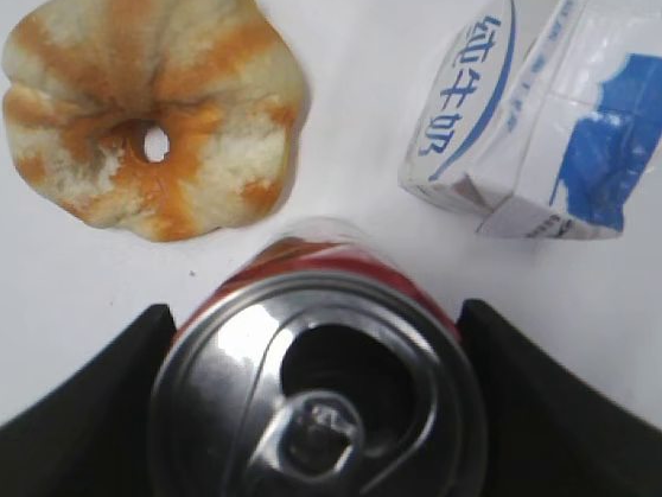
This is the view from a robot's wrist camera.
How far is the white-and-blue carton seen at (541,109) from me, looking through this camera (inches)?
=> The white-and-blue carton seen at (541,109) sits about 5.2in away.
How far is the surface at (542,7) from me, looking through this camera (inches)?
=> The surface at (542,7) sits about 5.3in away.
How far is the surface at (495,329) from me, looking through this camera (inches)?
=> The surface at (495,329) sits about 4.2in away.
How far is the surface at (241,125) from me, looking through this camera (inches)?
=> The surface at (241,125) sits about 7.8in away.
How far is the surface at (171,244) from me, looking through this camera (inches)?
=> The surface at (171,244) sits about 9.1in away.
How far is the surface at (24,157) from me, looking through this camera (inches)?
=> The surface at (24,157) sits about 8.0in away.
